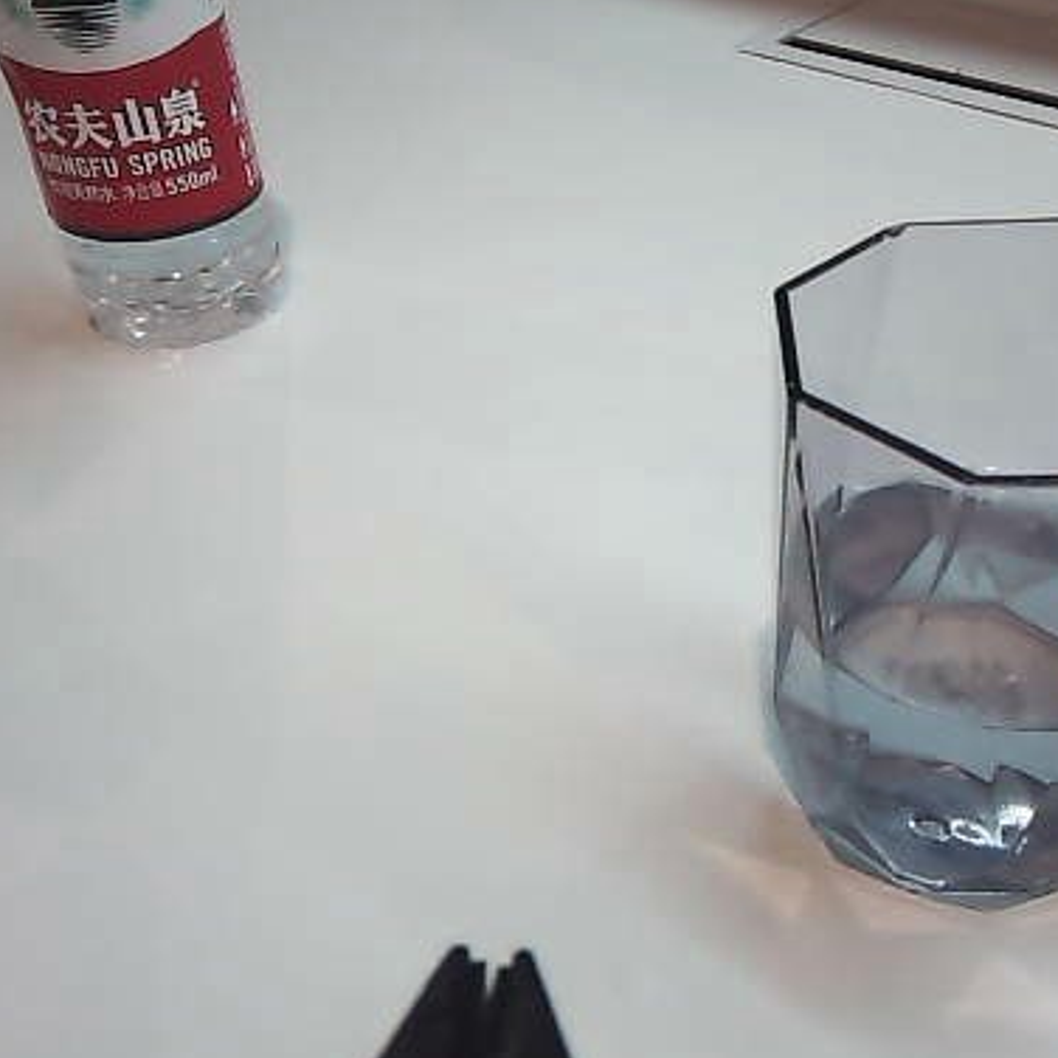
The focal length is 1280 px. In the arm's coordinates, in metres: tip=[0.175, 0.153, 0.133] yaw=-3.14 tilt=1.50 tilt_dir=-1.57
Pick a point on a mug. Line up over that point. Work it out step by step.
Mug: at (1048, 572)
Where the gripper would land: below the picture
Gap right in the picture ≈ 0.069 m
Gap up in the picture ≈ 0.090 m
Picture right, in the arm's axes = (cos(yaw), sin(yaw)) = (cos(-3.14), sin(-3.14)) = (-1.000, -0.002)
Picture up, in the arm's axes = (-sin(yaw), cos(yaw)) = (0.002, -1.000)
Move = gap right × picture right + gap up × picture up = 0.069 × (-1.000, -0.002) + 0.090 × (0.002, -1.000) = (-0.069, -0.090) m
Target = tip + move = (0.175, 0.153) + (-0.069, -0.090) = (0.106, 0.063) m
Length of the move = √((-0.069)² + (-0.090)²) = 0.113 m
Lined up already (within 0.02 m)? 0.113 ≥ 0.02, so no
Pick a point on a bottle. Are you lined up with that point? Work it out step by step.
Bottle: at (116, 105)
Where the gripper would land: below the picture
Gap right in the picture ≈ -0.136 m
Gap up in the picture ≈ 0.294 m
Picture right, in the arm's axes = (cos(yaw), sin(yaw)) = (cos(-3.14), sin(-3.14)) = (-1.000, -0.002)
Picture up, in the arm's axes = (-sin(yaw), cos(yaw)) = (0.002, -1.000)
Move = gap right × picture right + gap up × picture up = -0.136 × (-1.000, -0.002) + 0.294 × (0.002, -1.000) = (0.137, -0.294) m
Target = tip + move = (0.175, 0.153) + (0.137, -0.294) = (0.312, -0.141) m
Length of the move = √(0.137² + (-0.294)²) = 0.324 m
Lined up (within 0.02 m)? 0.324 ≥ 0.02, so no
